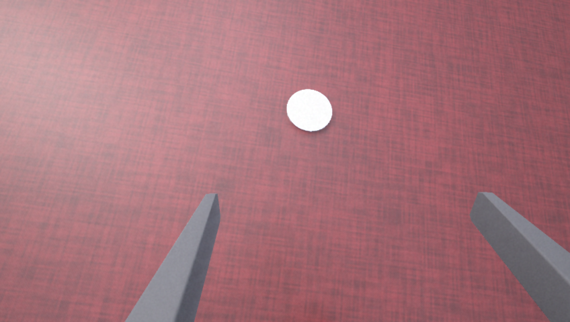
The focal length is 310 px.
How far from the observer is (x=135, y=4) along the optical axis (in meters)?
0.17

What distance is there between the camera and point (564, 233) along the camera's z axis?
0.16 meters

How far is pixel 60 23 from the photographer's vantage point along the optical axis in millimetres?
160

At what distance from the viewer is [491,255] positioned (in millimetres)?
151

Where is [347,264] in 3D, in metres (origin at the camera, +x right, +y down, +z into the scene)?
(0.029, 0.047, 0.141)

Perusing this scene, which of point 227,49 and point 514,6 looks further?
point 514,6

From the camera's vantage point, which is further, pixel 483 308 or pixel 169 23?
pixel 169 23

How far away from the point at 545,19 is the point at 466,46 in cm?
6.7

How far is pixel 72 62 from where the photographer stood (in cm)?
15.4

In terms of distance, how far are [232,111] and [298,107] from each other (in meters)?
0.03

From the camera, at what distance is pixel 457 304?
0.14 meters

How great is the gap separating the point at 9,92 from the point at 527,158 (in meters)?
0.27

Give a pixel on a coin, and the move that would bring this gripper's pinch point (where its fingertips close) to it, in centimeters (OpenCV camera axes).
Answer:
[309, 111], offset (-0.5, -3.8, 7.2)

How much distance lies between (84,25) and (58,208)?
0.10 metres

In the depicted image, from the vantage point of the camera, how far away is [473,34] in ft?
0.63

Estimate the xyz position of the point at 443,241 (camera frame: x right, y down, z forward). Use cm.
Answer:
(7.7, 3.9, 15.0)

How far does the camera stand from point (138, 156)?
0.14 meters
